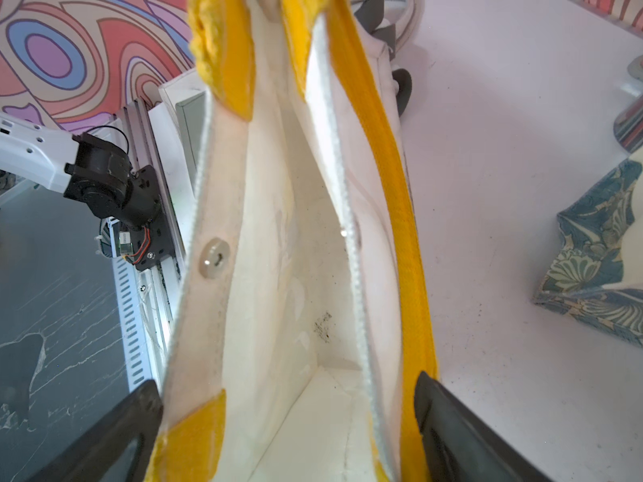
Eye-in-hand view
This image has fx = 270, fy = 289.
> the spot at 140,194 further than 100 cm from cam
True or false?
False.
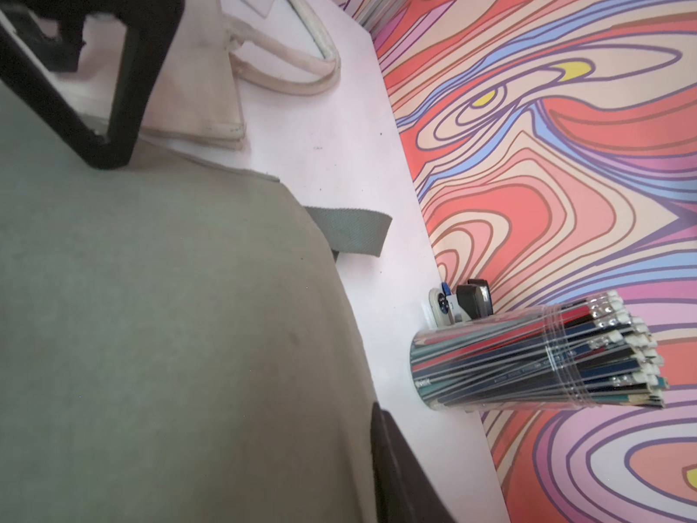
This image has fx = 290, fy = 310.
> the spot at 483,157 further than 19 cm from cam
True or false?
True.
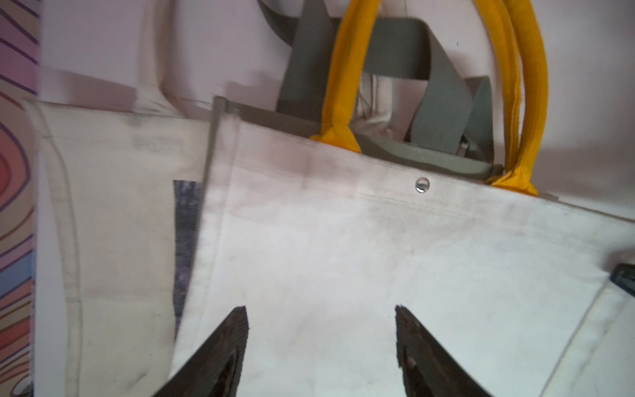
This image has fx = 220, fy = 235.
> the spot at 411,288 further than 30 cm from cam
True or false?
False.
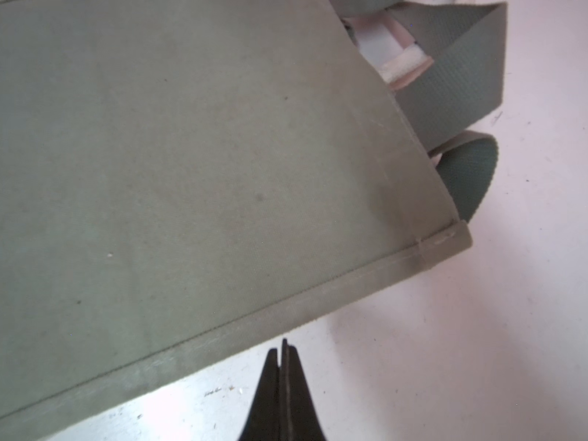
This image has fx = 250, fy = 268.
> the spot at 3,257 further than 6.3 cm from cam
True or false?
True.
